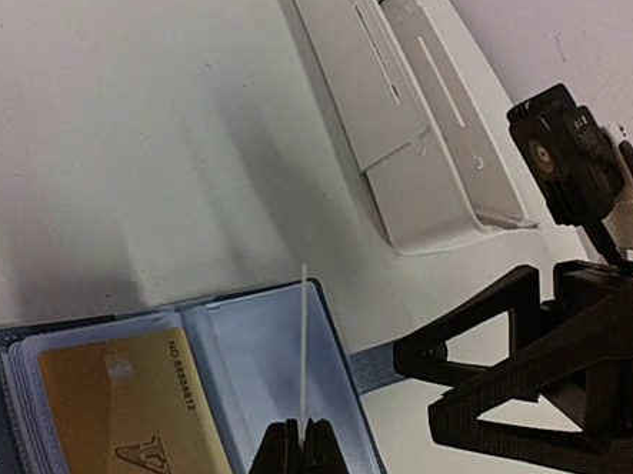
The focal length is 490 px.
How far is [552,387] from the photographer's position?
0.618 ft

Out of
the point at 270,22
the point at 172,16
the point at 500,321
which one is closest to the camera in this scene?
the point at 172,16

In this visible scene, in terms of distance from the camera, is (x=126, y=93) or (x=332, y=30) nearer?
(x=126, y=93)

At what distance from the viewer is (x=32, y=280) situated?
0.486 ft

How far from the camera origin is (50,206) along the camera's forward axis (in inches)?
6.41

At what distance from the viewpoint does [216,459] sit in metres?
0.15

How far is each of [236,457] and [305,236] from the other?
123 mm

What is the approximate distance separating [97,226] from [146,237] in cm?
2.1

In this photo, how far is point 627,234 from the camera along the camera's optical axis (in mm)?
166

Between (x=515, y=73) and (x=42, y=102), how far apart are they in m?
0.71

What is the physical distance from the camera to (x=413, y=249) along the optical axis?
29.3 cm

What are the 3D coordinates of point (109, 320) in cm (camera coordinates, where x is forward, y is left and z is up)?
(16.3, 7.4, -3.1)

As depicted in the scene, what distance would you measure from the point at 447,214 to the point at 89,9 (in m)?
0.22

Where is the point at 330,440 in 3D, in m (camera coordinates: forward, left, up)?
(0.087, -0.003, -0.038)

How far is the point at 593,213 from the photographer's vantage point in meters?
0.17

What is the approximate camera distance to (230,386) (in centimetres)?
17.4

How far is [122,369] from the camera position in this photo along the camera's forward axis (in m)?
0.15

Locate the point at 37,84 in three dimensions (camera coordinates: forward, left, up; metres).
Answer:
(0.174, 0.117, 0.062)

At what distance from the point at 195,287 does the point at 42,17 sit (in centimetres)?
14.5

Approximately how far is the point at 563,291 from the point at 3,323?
8.72 inches

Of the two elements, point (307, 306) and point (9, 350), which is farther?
point (307, 306)

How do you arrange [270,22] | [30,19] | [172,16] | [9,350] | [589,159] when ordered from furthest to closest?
[270,22], [172,16], [30,19], [589,159], [9,350]

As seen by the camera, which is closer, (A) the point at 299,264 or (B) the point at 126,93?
(B) the point at 126,93
